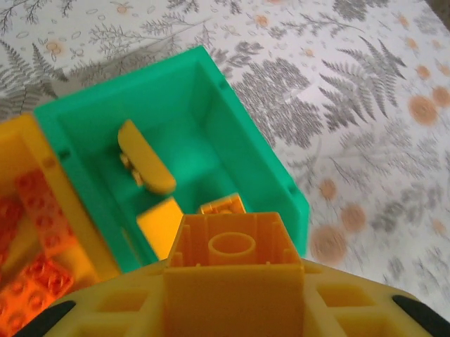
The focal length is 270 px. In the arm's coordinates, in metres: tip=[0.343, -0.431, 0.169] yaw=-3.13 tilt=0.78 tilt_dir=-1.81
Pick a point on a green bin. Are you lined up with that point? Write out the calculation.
Green bin: at (211, 77)
Spot straight below the gripper: (232, 269)
Error right in the picture: about 0.003 m
Error up in the picture: about 0.125 m
Picture right, in the arm's axes = (cos(yaw), sin(yaw)) = (cos(-3.13), sin(-3.13)) = (-1.000, -0.012)
Picture up, in the arm's axes = (-sin(yaw), cos(yaw)) = (0.012, -1.000)
Move = error right * picture right + error up * picture up = 0.003 * (-1.000, -0.012) + 0.125 * (0.012, -1.000) = (-0.002, -0.125) m
New position = tip + move = (0.343, -0.431) + (-0.002, -0.125) = (0.341, -0.556) m
Length of the move = sqrt((-0.002)^2 + (-0.125)^2) = 0.125 m
Lined up (within 0.02 m)? 0.125 >= 0.02, so no
